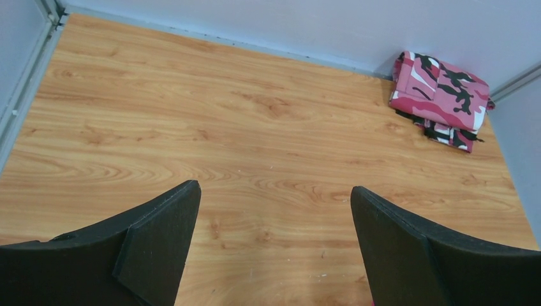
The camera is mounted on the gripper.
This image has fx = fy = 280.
Operator: Is it pixel x=371, y=77 or pixel x=278, y=220 that's farther from the camera?
Robot: pixel x=371, y=77
Operator: Which one's further back, pixel x=151, y=224 or pixel x=275, y=182?
Robot: pixel x=275, y=182
Operator: Tell me the distance between the camera and pixel x=327, y=200. In cm, please.
Robot: approximately 55 cm
